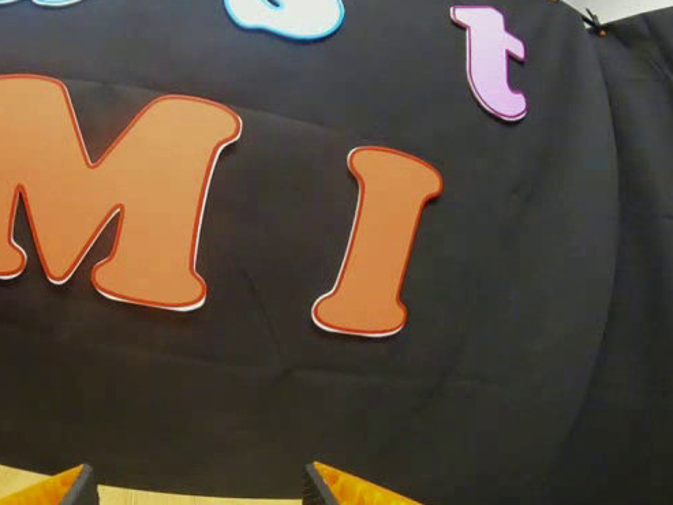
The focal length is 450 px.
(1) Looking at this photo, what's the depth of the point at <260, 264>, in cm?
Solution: 55.5 centimeters
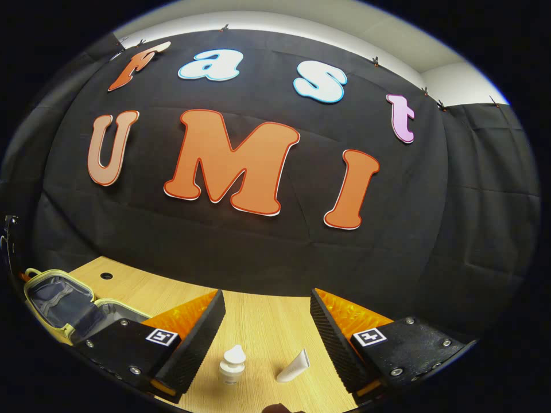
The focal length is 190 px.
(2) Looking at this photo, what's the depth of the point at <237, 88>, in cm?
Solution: 46.2 centimeters
